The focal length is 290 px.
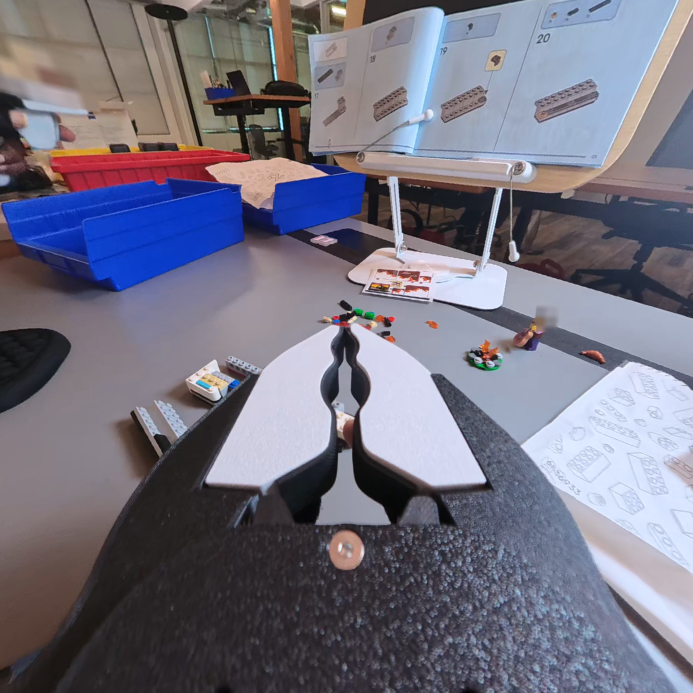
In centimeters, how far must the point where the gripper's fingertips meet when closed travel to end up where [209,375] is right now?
16.5

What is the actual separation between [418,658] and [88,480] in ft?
0.824

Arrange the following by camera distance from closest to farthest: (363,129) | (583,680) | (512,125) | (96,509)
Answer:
(583,680) < (96,509) < (512,125) < (363,129)

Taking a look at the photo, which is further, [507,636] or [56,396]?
[56,396]

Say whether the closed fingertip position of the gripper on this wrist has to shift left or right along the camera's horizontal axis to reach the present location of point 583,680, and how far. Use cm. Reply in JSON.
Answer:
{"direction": "right", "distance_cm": 3.1}

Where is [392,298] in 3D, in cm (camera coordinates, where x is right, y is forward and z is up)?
(6.5, 40.6, 6.7)

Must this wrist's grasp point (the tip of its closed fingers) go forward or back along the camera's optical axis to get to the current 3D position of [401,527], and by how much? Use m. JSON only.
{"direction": "back", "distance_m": 0.092}

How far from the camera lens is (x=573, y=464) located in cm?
19.8

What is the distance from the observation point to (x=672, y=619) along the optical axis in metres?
0.134

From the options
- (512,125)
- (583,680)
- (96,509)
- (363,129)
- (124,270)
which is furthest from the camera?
(124,270)

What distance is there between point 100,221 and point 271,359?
11.75 inches

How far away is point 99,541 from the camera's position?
0.559 feet

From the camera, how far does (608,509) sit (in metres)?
0.178

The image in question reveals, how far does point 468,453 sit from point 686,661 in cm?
18.1

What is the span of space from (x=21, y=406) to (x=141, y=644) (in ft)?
1.085

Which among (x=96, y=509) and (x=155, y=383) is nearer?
(x=96, y=509)

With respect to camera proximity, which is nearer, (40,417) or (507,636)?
(507,636)

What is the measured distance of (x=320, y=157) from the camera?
133.85 inches

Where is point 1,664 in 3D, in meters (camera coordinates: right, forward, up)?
(-0.156, 0.132, -0.144)

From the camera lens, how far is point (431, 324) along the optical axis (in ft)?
1.146

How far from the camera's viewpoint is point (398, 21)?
1.038 ft

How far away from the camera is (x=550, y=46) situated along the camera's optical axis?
26.3 cm

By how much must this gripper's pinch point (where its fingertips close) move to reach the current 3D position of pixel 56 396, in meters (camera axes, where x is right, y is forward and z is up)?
(-0.261, 0.117, -0.053)

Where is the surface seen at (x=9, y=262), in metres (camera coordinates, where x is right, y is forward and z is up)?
(-0.595, 0.513, 0.148)

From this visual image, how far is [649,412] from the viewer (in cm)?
23.5

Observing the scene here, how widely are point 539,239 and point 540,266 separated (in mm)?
1656

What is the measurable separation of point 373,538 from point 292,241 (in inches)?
24.19
